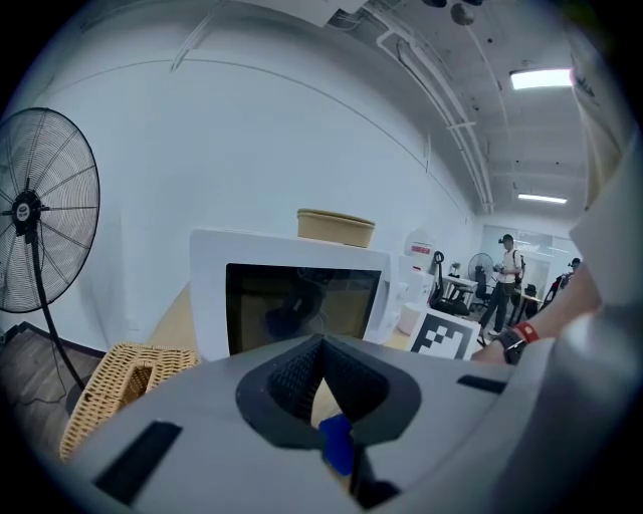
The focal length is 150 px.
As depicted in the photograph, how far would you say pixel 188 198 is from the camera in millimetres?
643

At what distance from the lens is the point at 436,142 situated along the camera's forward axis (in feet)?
5.721

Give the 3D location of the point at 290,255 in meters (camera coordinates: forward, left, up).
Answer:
(0.197, 0.041, 0.003)

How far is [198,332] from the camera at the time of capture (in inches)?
6.10

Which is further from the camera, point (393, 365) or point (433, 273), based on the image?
point (433, 273)

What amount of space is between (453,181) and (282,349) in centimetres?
359.8

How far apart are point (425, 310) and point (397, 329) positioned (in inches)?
16.64

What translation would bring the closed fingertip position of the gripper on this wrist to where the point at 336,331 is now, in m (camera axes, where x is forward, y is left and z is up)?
(0.161, -0.019, -0.087)

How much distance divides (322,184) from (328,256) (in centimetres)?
93.6

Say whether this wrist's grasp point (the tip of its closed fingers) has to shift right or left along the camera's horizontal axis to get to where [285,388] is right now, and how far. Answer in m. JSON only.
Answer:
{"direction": "left", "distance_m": 0.027}

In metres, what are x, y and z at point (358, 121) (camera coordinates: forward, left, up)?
(1.058, -0.319, 1.201)

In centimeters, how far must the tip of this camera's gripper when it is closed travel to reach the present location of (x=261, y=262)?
11.9

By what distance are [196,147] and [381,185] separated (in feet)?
4.683

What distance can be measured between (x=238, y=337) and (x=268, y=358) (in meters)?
0.156

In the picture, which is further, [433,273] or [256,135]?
[433,273]

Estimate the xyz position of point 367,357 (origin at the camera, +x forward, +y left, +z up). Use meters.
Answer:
(0.071, -0.024, -0.053)

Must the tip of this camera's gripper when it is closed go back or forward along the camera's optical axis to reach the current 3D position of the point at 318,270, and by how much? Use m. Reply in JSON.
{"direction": "forward", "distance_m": 0.113}

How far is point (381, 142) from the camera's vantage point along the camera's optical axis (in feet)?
3.963

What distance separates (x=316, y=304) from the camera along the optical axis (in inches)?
9.32

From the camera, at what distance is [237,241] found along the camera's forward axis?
16.2 cm

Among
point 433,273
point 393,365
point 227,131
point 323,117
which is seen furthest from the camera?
point 433,273

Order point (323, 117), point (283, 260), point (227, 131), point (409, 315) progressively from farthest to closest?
point (323, 117) → point (227, 131) → point (409, 315) → point (283, 260)

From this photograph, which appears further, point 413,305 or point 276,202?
point 276,202

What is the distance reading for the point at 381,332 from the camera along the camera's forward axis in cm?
34.3

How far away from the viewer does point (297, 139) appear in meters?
0.869

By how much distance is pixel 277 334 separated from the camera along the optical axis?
21.4cm

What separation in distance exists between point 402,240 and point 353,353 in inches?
67.50
